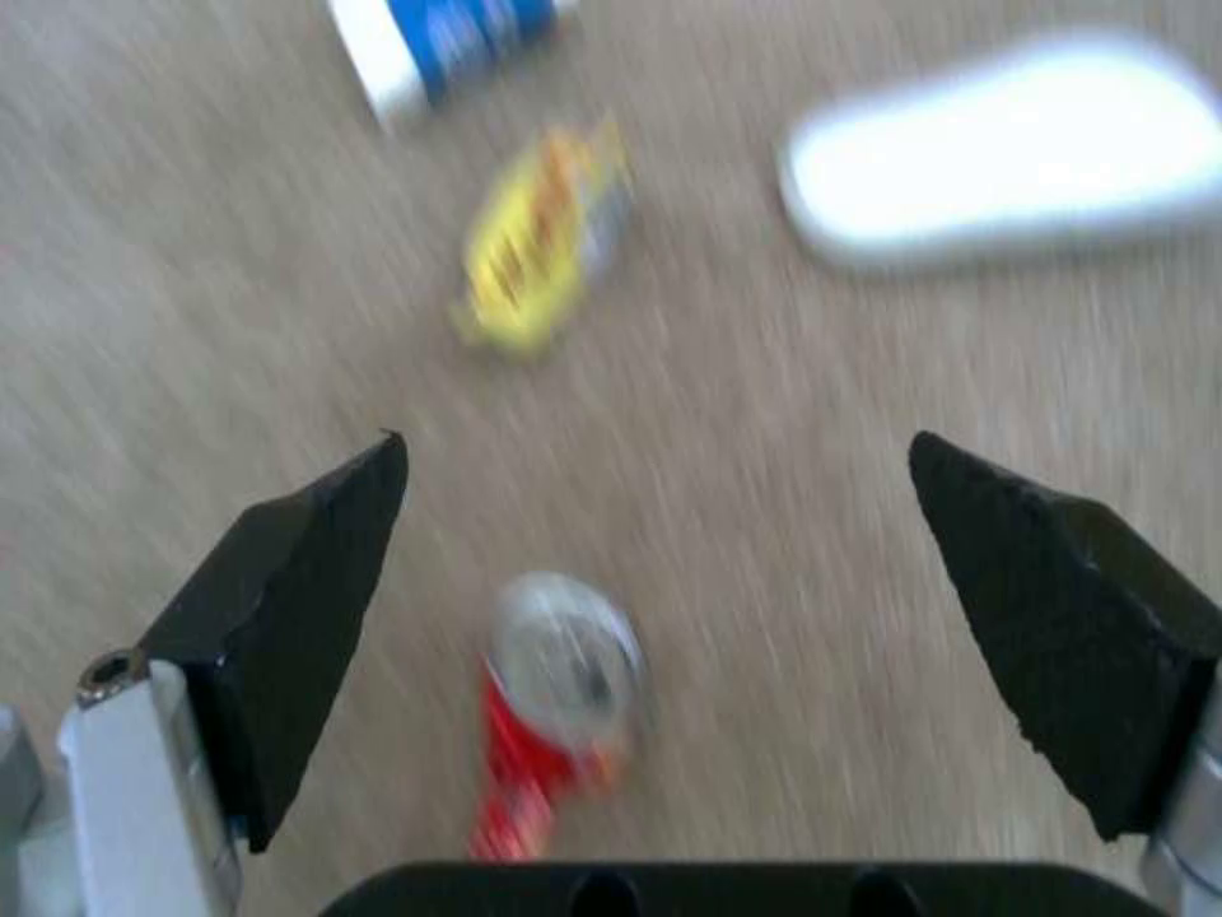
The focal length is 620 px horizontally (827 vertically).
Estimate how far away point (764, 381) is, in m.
0.323
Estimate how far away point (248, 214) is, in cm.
33.0
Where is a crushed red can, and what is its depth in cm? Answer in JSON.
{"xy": [561, 666], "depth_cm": 26.4}
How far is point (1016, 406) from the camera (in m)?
0.330
